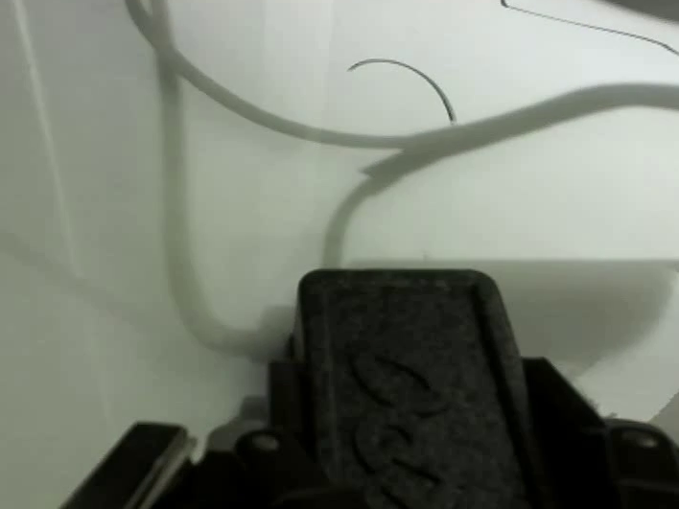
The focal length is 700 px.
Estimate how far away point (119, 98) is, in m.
0.32
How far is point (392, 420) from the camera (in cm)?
14.1
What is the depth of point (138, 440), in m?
0.12
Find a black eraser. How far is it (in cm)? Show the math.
Position in the image: (420, 420)
Edge pixels: (309, 421), (526, 402)
Size in the image = sqrt((526 - 309)**2 + (421 - 402)**2) = 218 px
Actual size ~ 4.5 cm
Depth = focal length * actual size / size in the image = 700 * 4.5 / 218 = 14.4 cm
